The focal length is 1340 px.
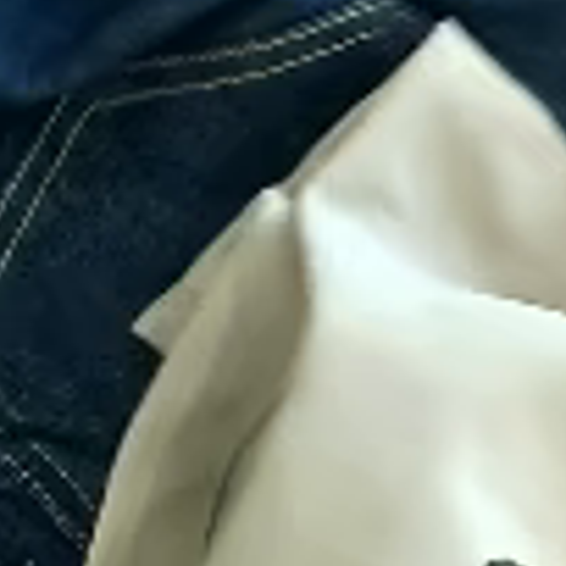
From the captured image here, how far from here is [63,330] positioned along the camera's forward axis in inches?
10.45

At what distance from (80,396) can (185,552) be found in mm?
38

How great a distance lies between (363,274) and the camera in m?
0.27

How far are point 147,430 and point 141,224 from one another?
41 millimetres

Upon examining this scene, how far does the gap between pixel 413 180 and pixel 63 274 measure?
0.244 feet

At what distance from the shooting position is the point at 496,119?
282 millimetres

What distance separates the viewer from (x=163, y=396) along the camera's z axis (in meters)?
0.26

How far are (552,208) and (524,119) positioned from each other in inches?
0.77

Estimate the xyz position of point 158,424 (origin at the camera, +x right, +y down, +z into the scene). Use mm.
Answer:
(-25, 28, 263)

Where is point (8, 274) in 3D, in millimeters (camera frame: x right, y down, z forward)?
(-54, -2, 263)

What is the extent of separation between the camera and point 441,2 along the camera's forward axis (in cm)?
28.1

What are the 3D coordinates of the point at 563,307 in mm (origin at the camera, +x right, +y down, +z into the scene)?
(60, 5, 286)

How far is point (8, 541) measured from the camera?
10.30 inches

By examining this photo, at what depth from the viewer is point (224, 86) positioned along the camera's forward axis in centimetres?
27.2

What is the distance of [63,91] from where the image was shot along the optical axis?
0.864ft

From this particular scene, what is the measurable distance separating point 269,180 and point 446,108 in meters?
0.04

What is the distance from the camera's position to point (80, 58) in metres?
0.26

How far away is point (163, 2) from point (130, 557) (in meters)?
0.11
